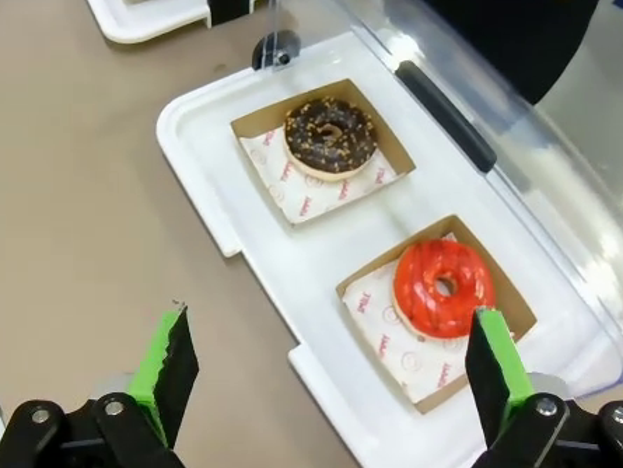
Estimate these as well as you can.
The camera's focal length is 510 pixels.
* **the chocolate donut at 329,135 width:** 9.0 cm
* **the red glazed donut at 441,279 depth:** 44.3 cm
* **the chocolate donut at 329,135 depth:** 50.3 cm
